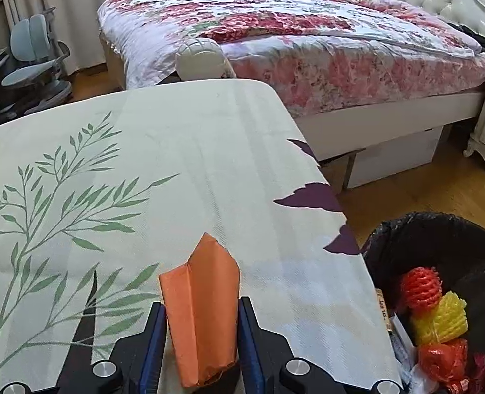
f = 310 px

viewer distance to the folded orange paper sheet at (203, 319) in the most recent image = 10.1 cm
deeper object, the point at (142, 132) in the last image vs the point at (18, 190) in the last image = the point at (142, 132) in the last image
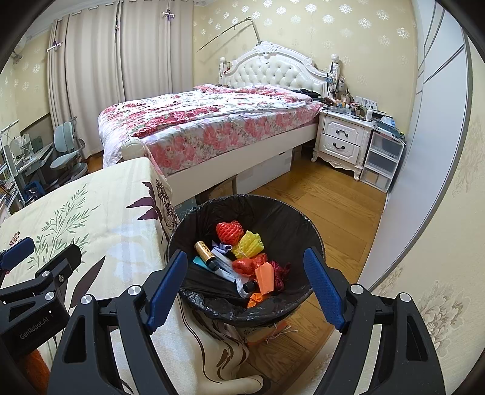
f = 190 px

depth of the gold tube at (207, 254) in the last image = 35.9 cm
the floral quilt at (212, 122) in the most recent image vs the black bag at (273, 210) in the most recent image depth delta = 42.8 cm
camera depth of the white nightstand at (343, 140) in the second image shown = 148.9 cm
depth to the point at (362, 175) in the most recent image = 155.3 cm
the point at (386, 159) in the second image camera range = 131.4 cm
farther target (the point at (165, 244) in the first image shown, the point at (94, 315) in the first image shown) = the point at (165, 244) in the first image shown
